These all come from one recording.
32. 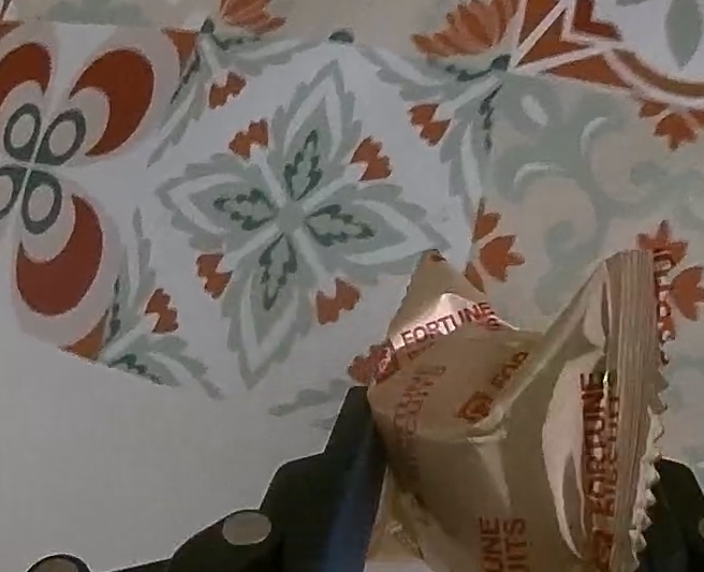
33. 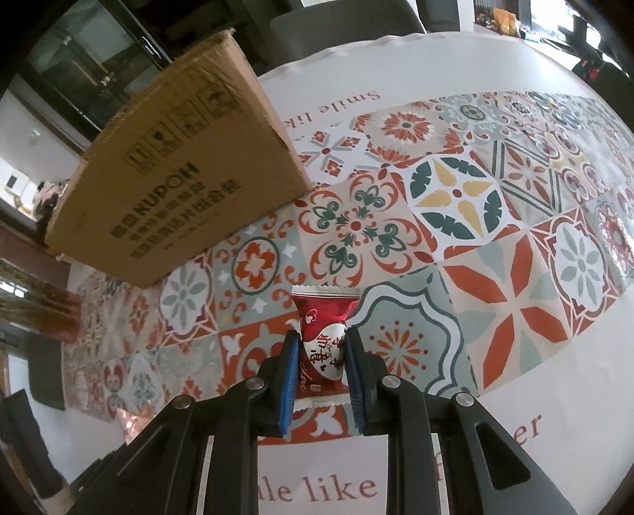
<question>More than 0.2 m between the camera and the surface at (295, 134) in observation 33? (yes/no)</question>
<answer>yes</answer>
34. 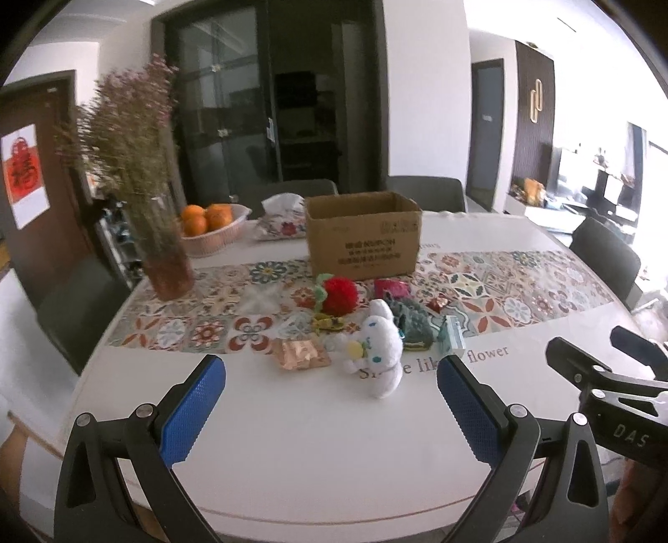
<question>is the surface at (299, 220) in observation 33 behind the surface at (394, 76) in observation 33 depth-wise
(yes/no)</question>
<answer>no</answer>
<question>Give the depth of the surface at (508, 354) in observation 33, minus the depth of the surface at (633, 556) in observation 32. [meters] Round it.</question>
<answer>0.05 m</answer>
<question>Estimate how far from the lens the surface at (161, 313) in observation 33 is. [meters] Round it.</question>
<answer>0.23 m</answer>
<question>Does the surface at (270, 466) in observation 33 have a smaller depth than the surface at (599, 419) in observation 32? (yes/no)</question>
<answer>no</answer>
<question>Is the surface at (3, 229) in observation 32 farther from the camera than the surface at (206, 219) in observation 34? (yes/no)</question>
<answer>no</answer>
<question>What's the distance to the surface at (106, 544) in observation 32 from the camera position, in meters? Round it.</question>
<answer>0.17 m</answer>
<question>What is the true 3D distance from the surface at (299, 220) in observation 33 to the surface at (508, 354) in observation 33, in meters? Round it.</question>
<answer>0.20 m</answer>
